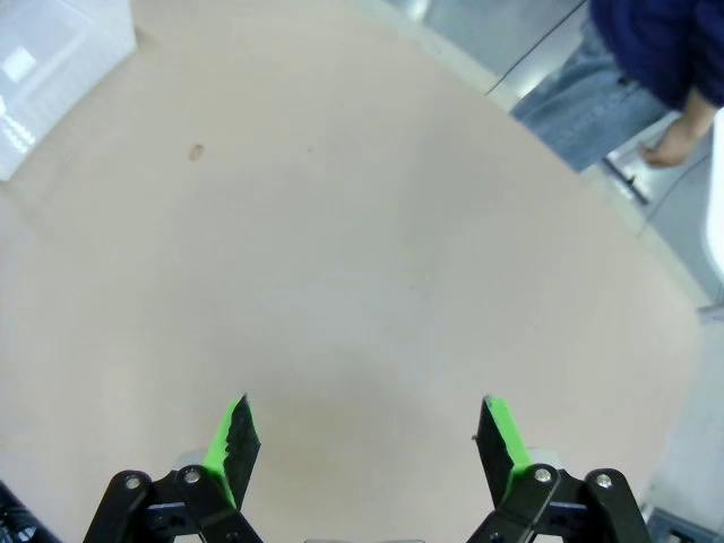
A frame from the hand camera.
the spot at column 627, row 229 farther than the spot at column 497, row 355 by - 5.7 cm
the spot at column 45, row 50 camera distance - 29.9 cm
spatial distance the spot at column 408, row 120 to the spot at column 45, row 50 - 41.3 cm
the spot at column 606, row 177 z-depth - 147.9 cm
the spot at column 556, row 519 z-depth - 8.5 cm
the spot at column 408, row 120 distance from lens - 35.9 cm
depth to the spot at column 482, row 480 - 31.9 cm
direct distance the spot at column 556, row 519–the spot at column 606, row 177 - 178.0 cm
